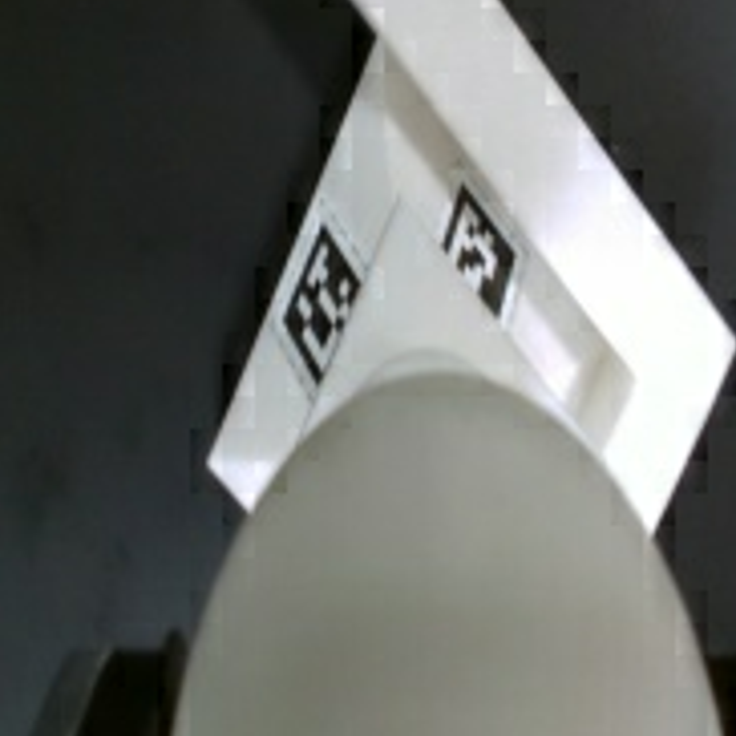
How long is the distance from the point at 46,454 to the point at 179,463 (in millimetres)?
40

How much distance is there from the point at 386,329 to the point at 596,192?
0.214ft

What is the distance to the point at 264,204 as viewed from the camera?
19.1 cm

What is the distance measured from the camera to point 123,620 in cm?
20.8

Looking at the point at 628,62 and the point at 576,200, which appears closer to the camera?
the point at 576,200

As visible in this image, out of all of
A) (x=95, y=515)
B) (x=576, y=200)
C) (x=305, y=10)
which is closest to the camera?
(x=576, y=200)

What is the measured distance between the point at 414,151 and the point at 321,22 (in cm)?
3.6

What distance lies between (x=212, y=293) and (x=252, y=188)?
2.2 centimetres

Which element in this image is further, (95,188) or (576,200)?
(95,188)

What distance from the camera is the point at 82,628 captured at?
0.209 metres

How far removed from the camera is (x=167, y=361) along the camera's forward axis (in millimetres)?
197

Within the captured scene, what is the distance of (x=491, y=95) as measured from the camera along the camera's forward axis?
15.7 cm

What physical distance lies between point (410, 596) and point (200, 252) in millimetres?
142

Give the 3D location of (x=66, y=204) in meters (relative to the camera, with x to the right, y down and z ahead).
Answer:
(-0.088, -0.027, 0.191)

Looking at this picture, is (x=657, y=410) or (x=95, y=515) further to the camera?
(x=95, y=515)

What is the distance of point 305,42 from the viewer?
0.606 ft

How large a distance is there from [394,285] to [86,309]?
0.110 meters

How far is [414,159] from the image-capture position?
0.570 feet

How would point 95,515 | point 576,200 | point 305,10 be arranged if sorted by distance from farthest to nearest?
point 95,515
point 305,10
point 576,200

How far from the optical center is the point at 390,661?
0.065 meters

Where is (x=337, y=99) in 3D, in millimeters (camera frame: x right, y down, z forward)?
(-9, -44, 187)

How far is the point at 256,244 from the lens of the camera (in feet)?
0.631

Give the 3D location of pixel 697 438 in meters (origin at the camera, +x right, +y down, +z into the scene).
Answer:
(0.105, 0.013, 0.201)
